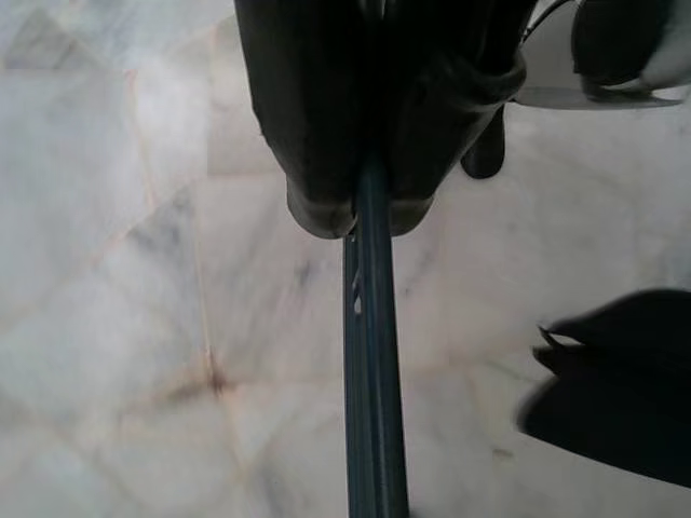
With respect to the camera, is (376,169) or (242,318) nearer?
(376,169)

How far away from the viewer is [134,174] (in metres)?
0.63

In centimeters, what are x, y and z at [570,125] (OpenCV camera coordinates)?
(34.1, -21.2, 64.7)

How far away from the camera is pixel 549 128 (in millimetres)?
646

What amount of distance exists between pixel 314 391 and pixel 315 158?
630mm

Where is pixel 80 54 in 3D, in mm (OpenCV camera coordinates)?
(-387, -309, 624)

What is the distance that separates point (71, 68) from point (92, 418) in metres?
0.52

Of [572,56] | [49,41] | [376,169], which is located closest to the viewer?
[376,169]

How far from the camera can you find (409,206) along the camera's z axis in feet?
0.26

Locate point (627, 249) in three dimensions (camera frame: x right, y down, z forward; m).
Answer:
(0.437, -0.024, 0.661)

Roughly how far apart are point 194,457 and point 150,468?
7.1cm

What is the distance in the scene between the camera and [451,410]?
2.169 feet

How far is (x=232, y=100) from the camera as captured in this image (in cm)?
62.9

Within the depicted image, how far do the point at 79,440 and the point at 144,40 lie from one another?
2.000ft

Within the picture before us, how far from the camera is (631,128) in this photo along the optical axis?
651 millimetres

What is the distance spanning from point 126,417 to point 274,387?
0.758 feet

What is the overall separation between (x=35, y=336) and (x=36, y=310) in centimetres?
4.0

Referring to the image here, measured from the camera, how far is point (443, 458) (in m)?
0.67

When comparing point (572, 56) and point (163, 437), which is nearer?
point (572, 56)

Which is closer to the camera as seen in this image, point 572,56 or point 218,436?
point 572,56

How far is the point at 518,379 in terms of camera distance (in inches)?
26.08

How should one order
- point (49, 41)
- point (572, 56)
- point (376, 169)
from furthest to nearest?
point (49, 41), point (572, 56), point (376, 169)

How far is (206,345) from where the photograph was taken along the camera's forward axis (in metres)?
0.65
